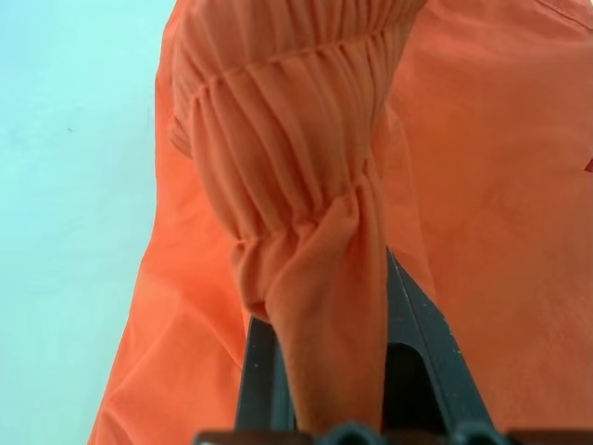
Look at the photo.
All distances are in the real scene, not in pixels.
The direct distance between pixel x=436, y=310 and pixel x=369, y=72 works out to 4.7 cm.
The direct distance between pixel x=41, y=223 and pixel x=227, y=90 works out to 28.2 cm.
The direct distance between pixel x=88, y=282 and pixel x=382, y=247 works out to 24.4 cm.
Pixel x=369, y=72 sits 6.8 cm from the camera.
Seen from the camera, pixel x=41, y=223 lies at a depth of 27.5 cm.
